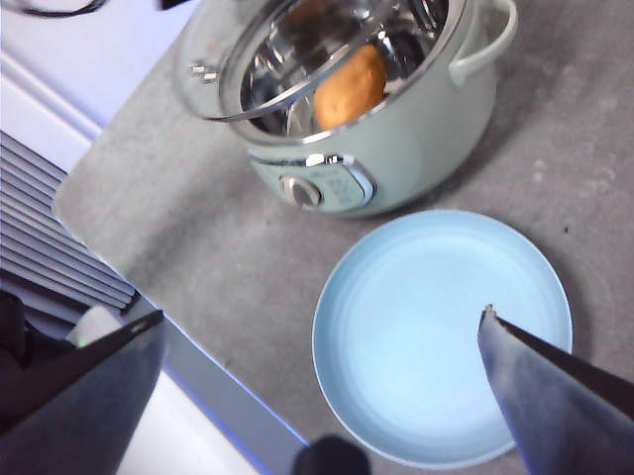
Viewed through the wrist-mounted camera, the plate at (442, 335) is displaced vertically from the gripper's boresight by 5.2 in down.
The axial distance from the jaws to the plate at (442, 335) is 7.5 in.
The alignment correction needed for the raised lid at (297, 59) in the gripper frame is 1.0 in left and 3.0 in up.
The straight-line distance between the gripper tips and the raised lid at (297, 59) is 14.5 in.
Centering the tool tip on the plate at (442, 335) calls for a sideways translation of 3.7 in right.
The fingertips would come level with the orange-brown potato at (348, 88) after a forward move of 12.0 in.
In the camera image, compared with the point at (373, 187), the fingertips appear lower.
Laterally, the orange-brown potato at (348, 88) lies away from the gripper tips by 0.9 in right.
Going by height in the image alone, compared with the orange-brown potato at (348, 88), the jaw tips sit lower.
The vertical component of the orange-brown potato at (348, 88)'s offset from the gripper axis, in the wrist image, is 2.0 in up.
